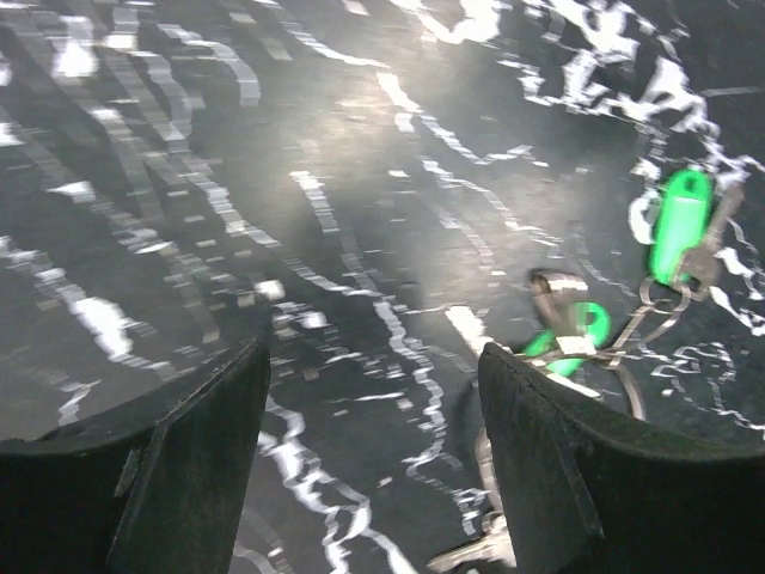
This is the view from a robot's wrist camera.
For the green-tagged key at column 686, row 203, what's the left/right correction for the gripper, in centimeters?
Probably 13.3 centimeters right.
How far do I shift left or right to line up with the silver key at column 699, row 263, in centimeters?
Maybe 14.4 centimeters right.
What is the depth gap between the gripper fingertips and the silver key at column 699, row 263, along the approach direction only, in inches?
Still 2.3 inches.
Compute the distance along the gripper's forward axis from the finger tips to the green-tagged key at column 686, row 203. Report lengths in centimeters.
It's 7.3 centimeters.
